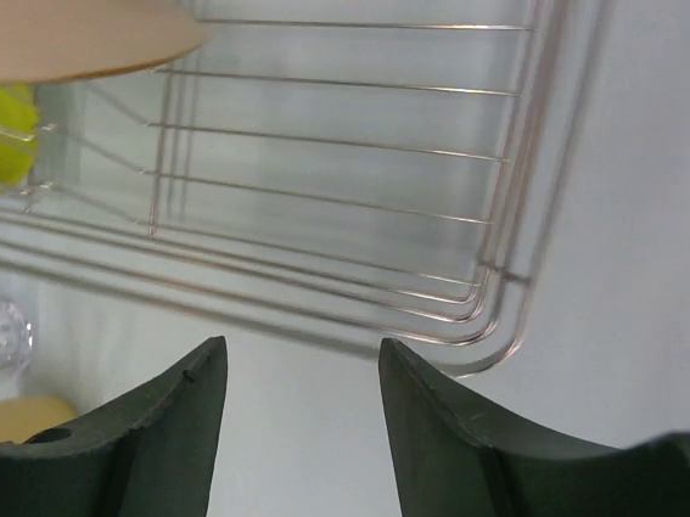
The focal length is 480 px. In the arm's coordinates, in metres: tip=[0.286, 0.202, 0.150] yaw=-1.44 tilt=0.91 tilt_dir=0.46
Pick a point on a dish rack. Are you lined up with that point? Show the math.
Dish rack: pixel (315, 179)
Where the gripper would land if it went straight down: (394, 312)
Error right in the image: about -0.045 m
Error up in the image: about 0.078 m
Image right, in the arm's axes = (cos(yaw), sin(yaw)) = (cos(-1.44), sin(-1.44)) = (0.130, -0.991)
Image up, in the arm's axes = (-sin(yaw), cos(yaw)) = (0.991, 0.130)
Move = error right * image right + error up * image up = -0.045 * (0.130, -0.991) + 0.078 * (0.991, 0.130) = (0.071, 0.055) m
Goal = tip + move = (0.286, 0.202) + (0.071, 0.055) = (0.357, 0.257) m
Length of the move = sqrt(0.071^2 + 0.055^2) = 0.090 m
Lined up (within 0.02 m)? 0.090 >= 0.02, so no
